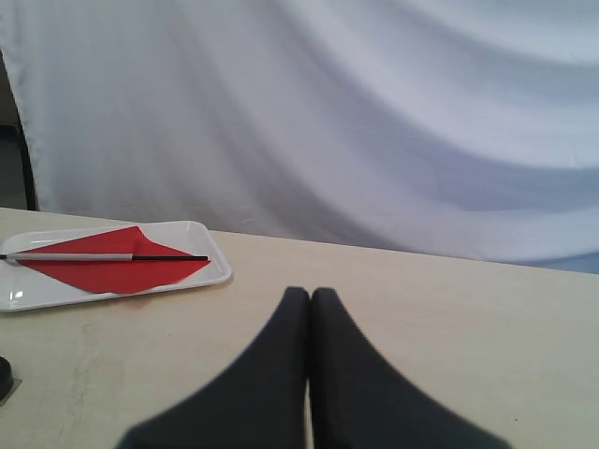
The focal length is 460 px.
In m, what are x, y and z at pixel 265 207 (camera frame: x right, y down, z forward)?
(-0.089, 0.004, 1.246)

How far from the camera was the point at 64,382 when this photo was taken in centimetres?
40.0

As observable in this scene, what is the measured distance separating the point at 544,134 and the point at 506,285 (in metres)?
0.669

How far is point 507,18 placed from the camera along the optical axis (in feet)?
3.421

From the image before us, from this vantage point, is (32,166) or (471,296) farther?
(32,166)

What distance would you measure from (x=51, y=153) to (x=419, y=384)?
112.0 cm

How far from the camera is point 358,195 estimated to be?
121.7cm

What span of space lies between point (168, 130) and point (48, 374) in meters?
0.836

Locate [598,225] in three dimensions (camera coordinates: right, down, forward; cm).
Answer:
(80.3, 5.4, 124.7)

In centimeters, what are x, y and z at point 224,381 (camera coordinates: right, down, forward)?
(-1.2, 2.8, 7.3)

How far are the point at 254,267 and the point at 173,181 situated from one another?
2.243ft

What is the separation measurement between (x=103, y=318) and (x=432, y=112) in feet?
2.953

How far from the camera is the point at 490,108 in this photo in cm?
112.6

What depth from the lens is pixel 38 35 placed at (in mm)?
1069

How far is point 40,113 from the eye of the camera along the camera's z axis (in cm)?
115.4

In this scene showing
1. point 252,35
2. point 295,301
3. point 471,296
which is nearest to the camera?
point 295,301

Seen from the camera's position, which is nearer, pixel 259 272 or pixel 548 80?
pixel 259 272

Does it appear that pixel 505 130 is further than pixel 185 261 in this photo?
Yes

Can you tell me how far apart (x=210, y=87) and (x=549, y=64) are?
0.797m

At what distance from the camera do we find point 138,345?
0.453 metres

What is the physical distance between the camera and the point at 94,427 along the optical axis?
360mm

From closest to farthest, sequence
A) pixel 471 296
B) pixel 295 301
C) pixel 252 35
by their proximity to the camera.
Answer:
pixel 295 301 < pixel 471 296 < pixel 252 35

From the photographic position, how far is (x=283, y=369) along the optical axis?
0.254 feet
